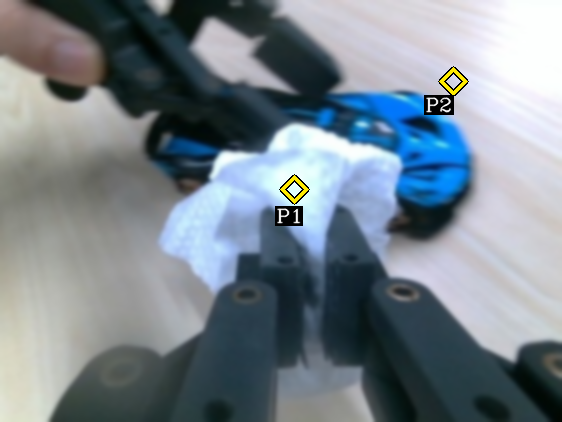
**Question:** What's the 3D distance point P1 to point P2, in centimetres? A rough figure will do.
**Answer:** About 18 cm apart.

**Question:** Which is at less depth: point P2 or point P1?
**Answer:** Point P1 is closer.

